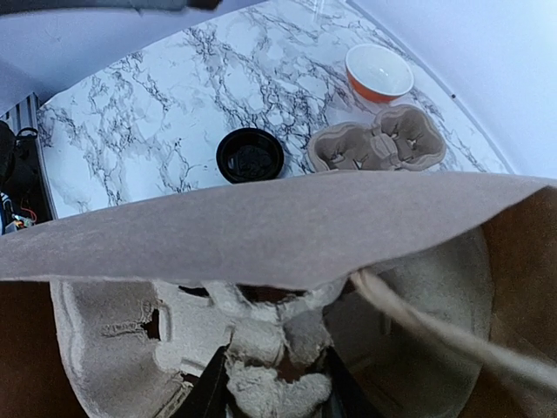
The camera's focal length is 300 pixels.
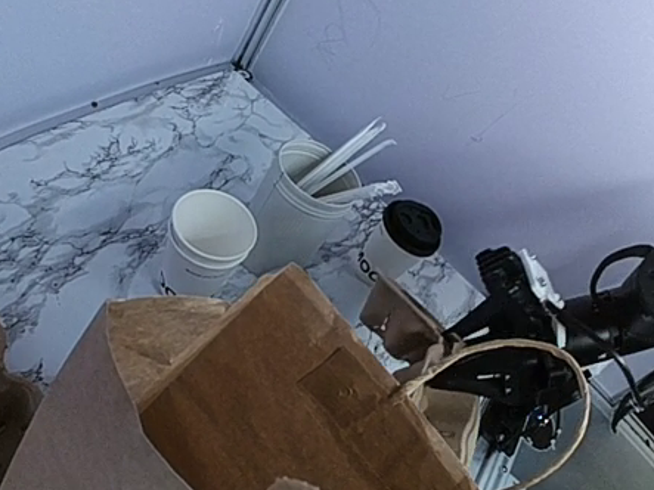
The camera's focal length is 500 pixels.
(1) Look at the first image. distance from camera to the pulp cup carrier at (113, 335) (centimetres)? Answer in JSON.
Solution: {"value_cm": 11.0}
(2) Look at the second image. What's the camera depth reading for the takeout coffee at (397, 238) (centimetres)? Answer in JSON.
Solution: {"value_cm": 64.0}
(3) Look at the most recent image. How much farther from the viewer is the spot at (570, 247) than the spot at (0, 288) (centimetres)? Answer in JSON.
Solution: {"value_cm": 31.5}
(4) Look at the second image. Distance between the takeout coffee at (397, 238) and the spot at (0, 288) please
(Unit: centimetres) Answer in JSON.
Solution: {"value_cm": 48.2}
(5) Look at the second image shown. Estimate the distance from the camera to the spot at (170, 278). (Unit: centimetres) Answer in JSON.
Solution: {"value_cm": 51.5}
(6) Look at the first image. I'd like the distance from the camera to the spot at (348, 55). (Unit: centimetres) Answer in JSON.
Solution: {"value_cm": 43.1}
